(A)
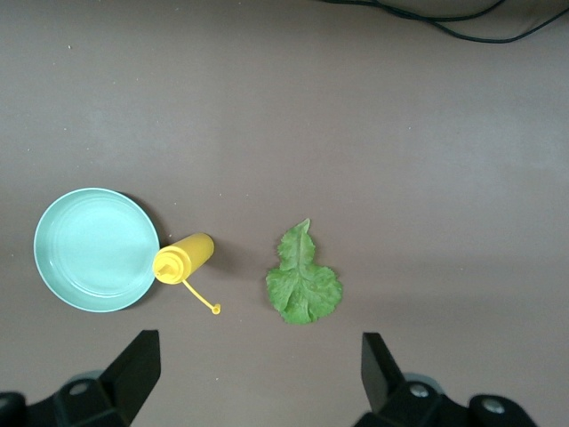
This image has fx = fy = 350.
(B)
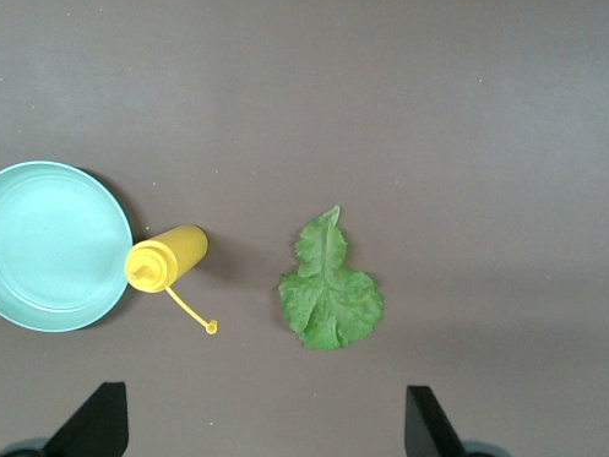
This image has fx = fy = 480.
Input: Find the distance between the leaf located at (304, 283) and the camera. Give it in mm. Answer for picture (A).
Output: 552
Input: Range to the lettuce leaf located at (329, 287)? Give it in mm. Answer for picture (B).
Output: 553
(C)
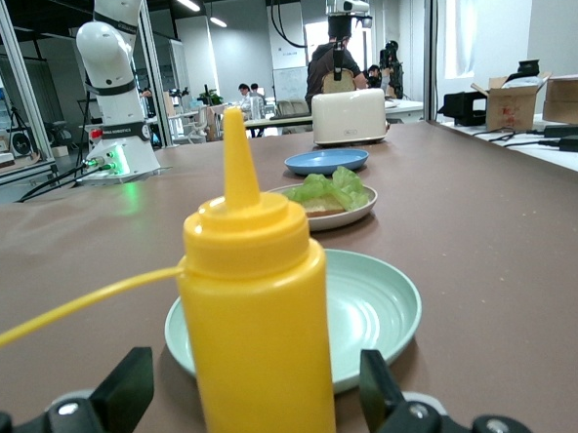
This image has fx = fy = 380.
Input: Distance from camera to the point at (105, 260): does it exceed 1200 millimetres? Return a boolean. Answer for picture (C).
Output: False
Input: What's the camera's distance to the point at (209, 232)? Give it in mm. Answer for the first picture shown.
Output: 557
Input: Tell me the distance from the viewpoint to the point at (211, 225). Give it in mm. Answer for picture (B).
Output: 557
